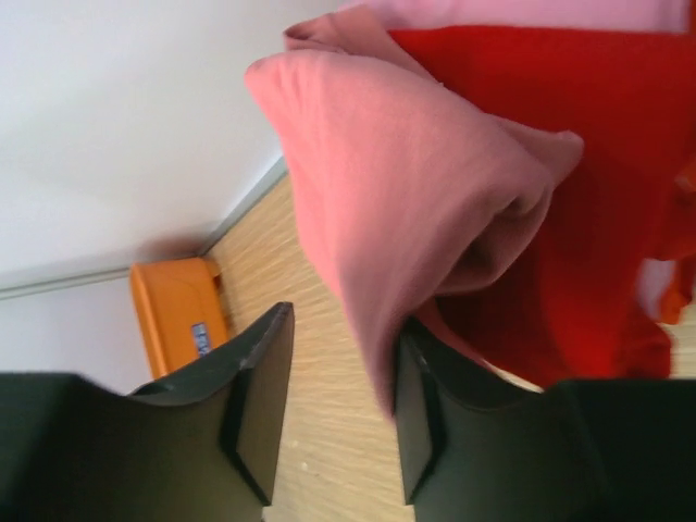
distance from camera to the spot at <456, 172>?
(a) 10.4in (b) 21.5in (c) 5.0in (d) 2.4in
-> c
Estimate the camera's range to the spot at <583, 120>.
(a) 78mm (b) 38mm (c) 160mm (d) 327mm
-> c
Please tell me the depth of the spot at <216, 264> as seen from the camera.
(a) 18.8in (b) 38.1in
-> b
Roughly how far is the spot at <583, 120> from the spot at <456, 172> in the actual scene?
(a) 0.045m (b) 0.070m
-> b
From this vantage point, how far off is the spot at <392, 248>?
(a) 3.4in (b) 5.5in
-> b
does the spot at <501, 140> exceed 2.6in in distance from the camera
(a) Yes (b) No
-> a
